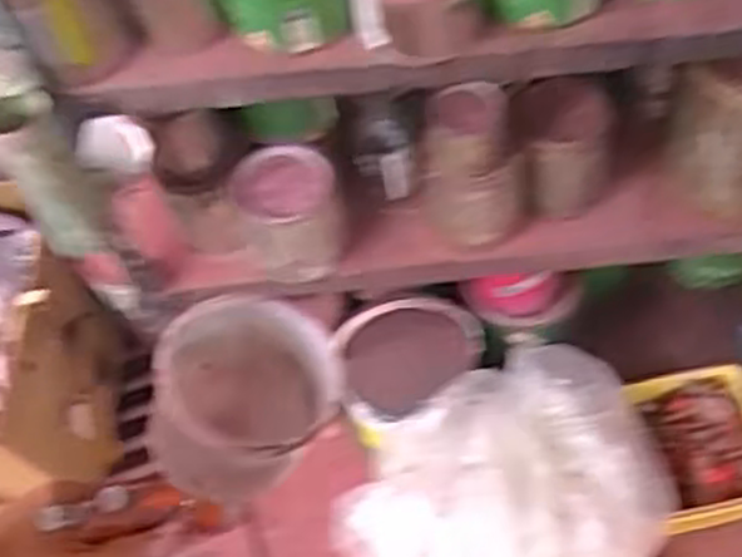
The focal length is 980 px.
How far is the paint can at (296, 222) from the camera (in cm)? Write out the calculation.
Edges: (288, 143), (288, 283)
Actual size: about 13.9 cm
Apparent size = 283 - 143 = 140 px
Depth = focal length * actual size / apparent size = 980 * 13.9 / 140 = 97.3 cm
